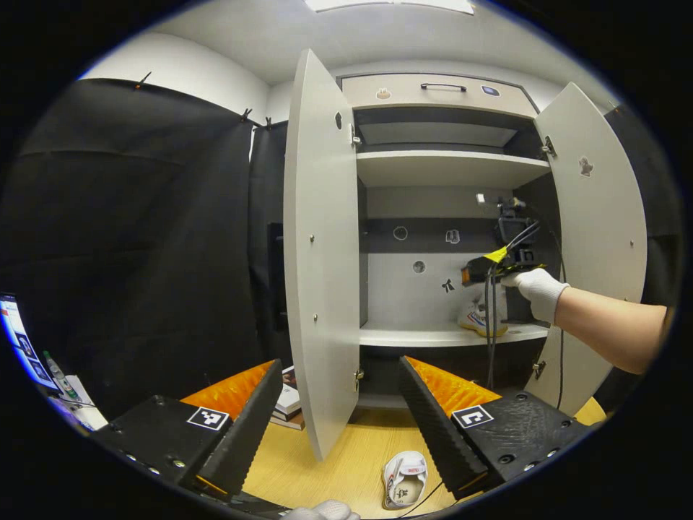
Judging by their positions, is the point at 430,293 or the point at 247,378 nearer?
the point at 247,378

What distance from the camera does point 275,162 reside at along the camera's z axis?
98.9 centimetres

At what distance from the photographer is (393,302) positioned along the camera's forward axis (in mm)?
713

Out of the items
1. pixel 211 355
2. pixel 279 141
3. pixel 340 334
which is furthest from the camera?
pixel 279 141

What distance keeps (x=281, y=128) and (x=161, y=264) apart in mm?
920

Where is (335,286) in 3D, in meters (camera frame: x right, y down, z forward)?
(-0.016, 0.042, 0.323)

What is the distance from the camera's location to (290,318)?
21.5 cm

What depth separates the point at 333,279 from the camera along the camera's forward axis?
31.1cm

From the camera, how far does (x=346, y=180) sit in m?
0.38

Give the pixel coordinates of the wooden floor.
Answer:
(348, 461)

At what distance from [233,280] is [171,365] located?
1.623ft

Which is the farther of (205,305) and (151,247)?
(205,305)

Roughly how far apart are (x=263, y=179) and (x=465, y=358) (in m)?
1.17

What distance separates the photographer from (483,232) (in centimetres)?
63.0

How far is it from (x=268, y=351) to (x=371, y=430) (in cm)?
74.5

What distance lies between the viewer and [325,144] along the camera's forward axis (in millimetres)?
280

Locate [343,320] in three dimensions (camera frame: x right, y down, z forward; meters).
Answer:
(-0.004, 0.109, 0.357)

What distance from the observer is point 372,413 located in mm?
524
